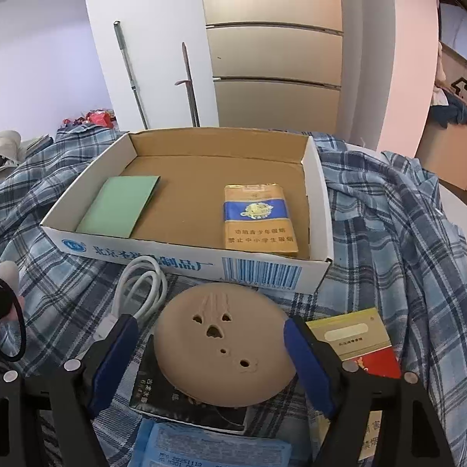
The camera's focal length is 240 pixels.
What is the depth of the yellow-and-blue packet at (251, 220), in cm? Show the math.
Physical size ≈ 5.1 cm
Edge pixels: (224, 221), (290, 219)
Apparent size = √((290 − 224)² + (221 − 219)²) = 66 px
Depth = focal length × physical size ÷ apparent size = 240 × 5.1 ÷ 66 = 18.5 cm
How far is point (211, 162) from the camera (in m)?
0.274
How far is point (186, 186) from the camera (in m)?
0.249
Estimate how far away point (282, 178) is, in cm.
24.1
